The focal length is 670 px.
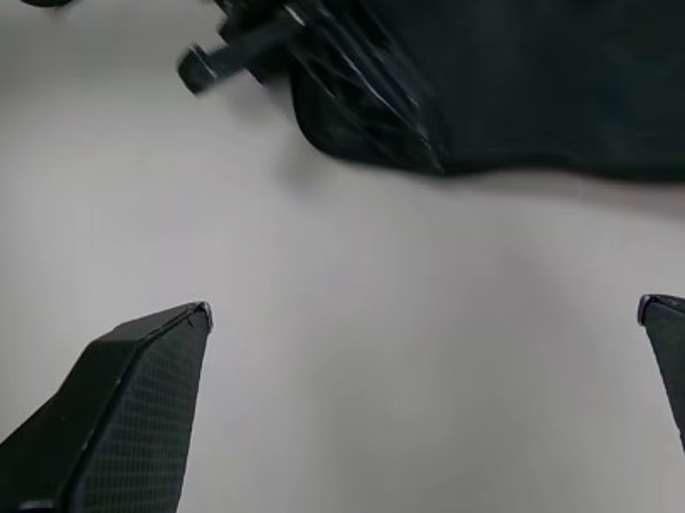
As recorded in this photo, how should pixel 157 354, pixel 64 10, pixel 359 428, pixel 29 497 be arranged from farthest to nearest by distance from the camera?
pixel 64 10
pixel 359 428
pixel 157 354
pixel 29 497

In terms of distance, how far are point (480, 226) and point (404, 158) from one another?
4.0 cm

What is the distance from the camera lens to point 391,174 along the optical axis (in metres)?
0.265

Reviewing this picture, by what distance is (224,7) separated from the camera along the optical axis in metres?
0.248

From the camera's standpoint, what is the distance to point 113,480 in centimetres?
6.7

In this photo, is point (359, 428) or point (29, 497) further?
point (359, 428)

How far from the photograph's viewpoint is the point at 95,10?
0.301 metres

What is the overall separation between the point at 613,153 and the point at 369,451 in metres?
0.156

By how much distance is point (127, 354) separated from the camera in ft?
0.252

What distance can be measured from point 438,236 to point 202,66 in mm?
105

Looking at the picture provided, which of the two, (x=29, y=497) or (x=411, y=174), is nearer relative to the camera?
(x=29, y=497)

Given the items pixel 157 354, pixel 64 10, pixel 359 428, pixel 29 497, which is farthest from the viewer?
pixel 64 10

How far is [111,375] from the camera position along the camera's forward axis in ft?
0.239

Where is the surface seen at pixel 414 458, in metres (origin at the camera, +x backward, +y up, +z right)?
(-0.206, -0.063, 0.023)

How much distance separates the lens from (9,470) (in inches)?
2.45

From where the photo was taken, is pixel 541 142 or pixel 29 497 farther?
pixel 541 142

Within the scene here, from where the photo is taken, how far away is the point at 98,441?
6.5 centimetres

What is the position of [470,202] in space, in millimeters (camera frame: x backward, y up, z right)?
(-260, 21, 50)

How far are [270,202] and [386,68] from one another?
0.220 feet

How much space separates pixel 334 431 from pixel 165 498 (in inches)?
5.22

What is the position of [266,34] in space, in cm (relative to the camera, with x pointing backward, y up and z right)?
(-24.1, 8.0, -2.7)

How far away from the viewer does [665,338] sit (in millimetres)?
97

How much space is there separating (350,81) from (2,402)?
0.542ft
